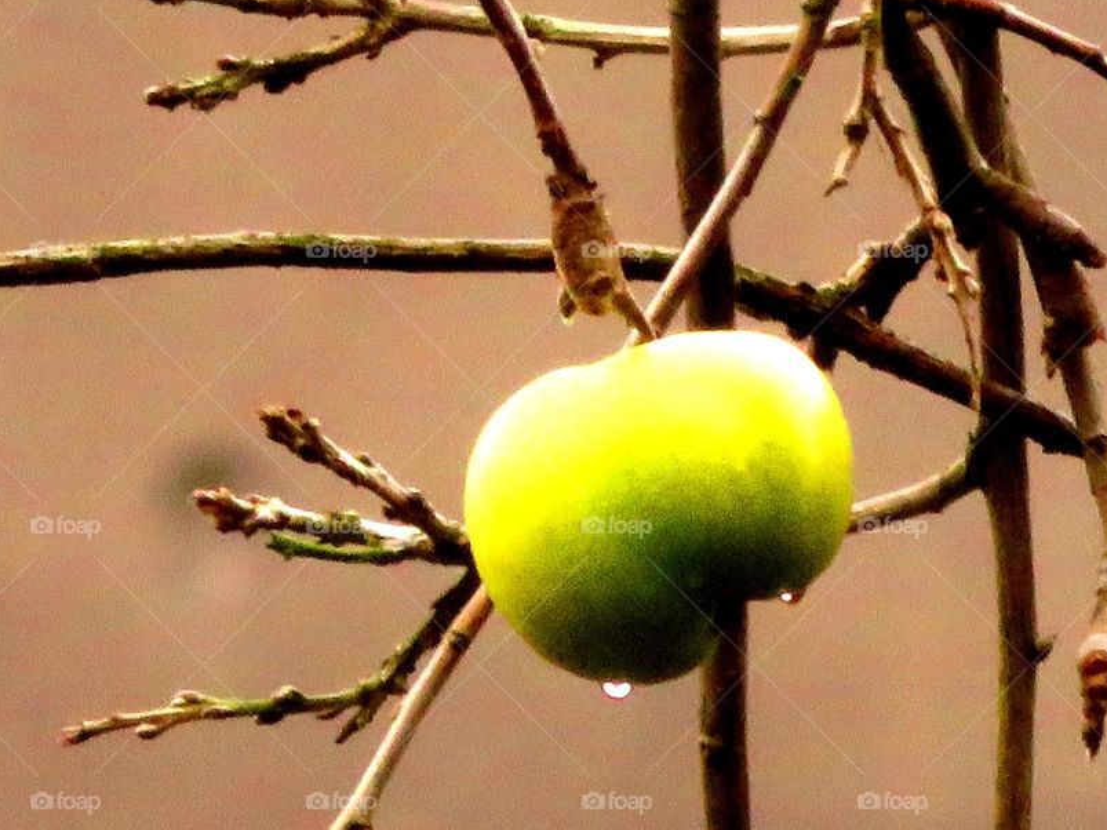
<question>how far away is the brown branch @ (419, 13) from the camera in this shot
Answer in metres. Digits only.</question>
<answer>0.481</answer>
<question>Which is farther from the spot the photo was taken from, the apple @ (658, 497) or the bare branch @ (291, 696)?</question>
<answer>bare branch</answer>
<question>distance camera the surface at (506, 578)
Answer in metres. Digits only.</question>
<answer>0.359</answer>
<question>Would the surface at (691, 379) be more than 0.7 meters from the camera in this shot?</question>
<answer>No</answer>
<question>What's the distance to the surface at (727, 451) from the camera position (metres)? Digits only.</question>
<answer>0.355</answer>
<question>Guess how far the surface at (673, 440) is from the lens. Answer in metres. Digits only.</question>
<answer>0.353</answer>
<question>Give the 3D distance separating the apple @ (658, 497) and the bare branch @ (291, 696). Answer in metres. Digits only.</question>
<answer>0.126</answer>
<question>Quick check: how far is the brown branch @ (419, 13) from the surface at (506, 578) (metres)? Digits only.</question>
<answer>0.169</answer>
